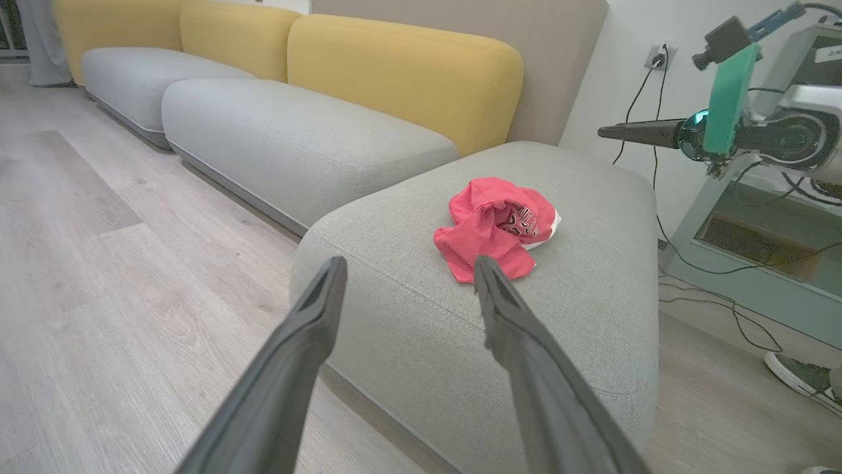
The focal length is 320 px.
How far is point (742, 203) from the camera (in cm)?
109.9
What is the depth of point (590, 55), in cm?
126.8
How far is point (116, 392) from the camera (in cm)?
55.6
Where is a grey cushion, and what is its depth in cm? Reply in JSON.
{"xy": [410, 354], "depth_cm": 42.8}
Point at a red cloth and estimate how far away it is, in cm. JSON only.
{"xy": [498, 209], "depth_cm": 42.7}
